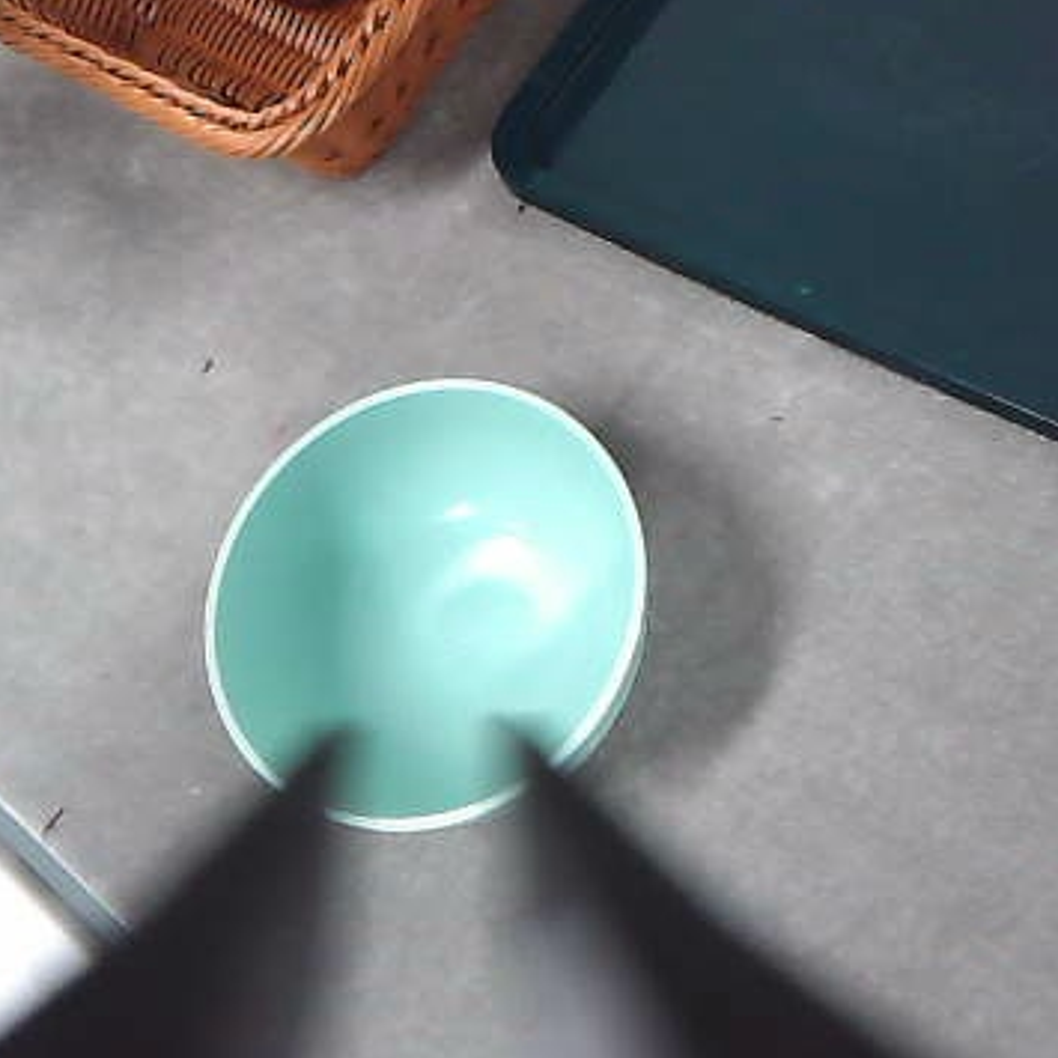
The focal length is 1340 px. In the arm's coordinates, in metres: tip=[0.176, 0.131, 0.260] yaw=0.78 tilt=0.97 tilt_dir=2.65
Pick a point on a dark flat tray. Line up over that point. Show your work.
Dark flat tray: pixel (964, 132)
Spot straight below the gripper: (816, 1054)
Error right in the picture ~ 0.080 m
Error up in the picture ~ 0.246 m
Picture right, in the arm's axes = (cos(yaw), sin(yaw)) = (cos(0.78), sin(0.78)) = (0.711, 0.703)
Picture up, in the arm's axes = (-sin(yaw), cos(yaw)) = (-0.703, 0.711)
Move = error right * picture right + error up * picture up = 0.080 * (0.711, 0.703) + 0.246 * (-0.703, 0.711) = (-0.116, 0.231) m
New position = tip + move = (0.176, 0.131) + (-0.116, 0.231) = (0.060, 0.362) m
Distance to move = sqrt((-0.116)**2 + 0.231**2) = 0.258 m
Lined up to begin with (within 0.02 m)? 0.258 >= 0.02, so no
